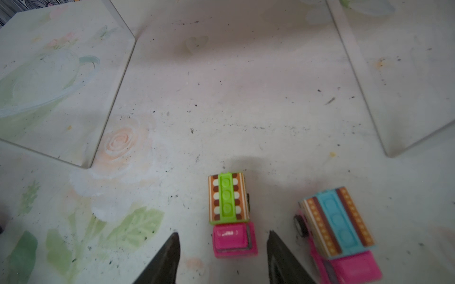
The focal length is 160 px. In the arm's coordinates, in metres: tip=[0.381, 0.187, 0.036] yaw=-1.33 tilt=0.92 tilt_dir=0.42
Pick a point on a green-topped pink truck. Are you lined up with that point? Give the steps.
Green-topped pink truck: at (228, 197)
Spot straight below the gripper: (221, 241)
Gap right in the image ~ 0.006 m
Gap up in the image ~ 0.023 m
Image right, in the arm's axes = (cos(yaw), sin(yaw)) = (cos(-1.33), sin(-1.33)) = (0.238, -0.971)
Image up, in the arm's axes = (-sin(yaw), cos(yaw)) = (0.971, 0.238)
Move = gap right * image right + gap up * image up = 0.006 * (0.238, -0.971) + 0.023 * (0.971, 0.238) = (0.024, 0.000) m
Target = tip + move = (0.381, 0.187) + (0.024, 0.000) = (0.405, 0.187) m
Length of the move = sqrt(0.024**2 + 0.000**2) = 0.024 m
Lined up (within 0.02 m)? 0.024 >= 0.02, so no
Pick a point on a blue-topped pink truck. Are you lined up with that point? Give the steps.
Blue-topped pink truck: at (337, 221)
Spot straight below the gripper: (221, 241)
Gap right in the image ~ 0.063 m
Gap up in the image ~ 0.009 m
Image right, in the arm's axes = (cos(yaw), sin(yaw)) = (cos(-1.33), sin(-1.33)) = (0.238, -0.971)
Image up, in the arm's axes = (-sin(yaw), cos(yaw)) = (0.971, 0.238)
Move = gap right * image right + gap up * image up = 0.063 * (0.238, -0.971) + 0.009 * (0.971, 0.238) = (0.024, -0.059) m
Target = tip + move = (0.381, 0.187) + (0.024, -0.059) = (0.405, 0.128) m
Length of the move = sqrt(0.024**2 + (-0.059)**2) = 0.064 m
Lined up (within 0.02 m)? 0.064 >= 0.02, so no
